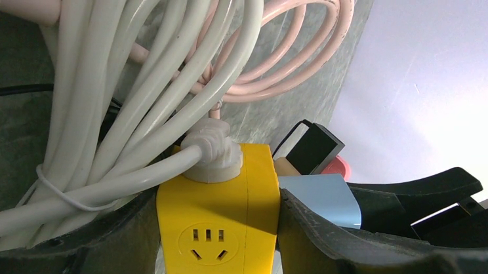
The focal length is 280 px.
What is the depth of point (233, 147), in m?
0.138
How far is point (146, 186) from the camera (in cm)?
10.1
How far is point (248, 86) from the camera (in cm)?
18.9
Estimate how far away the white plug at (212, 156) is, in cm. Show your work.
True size ≈ 3.1 cm
Opposite edges: (209, 118), (214, 182)
Size in pixels = √((214 − 209)² + (182 − 118)²) = 64 px
Distance from the camera = focal length × true size / size in pixels = 280 × 3.1 / 64 = 13.6 cm
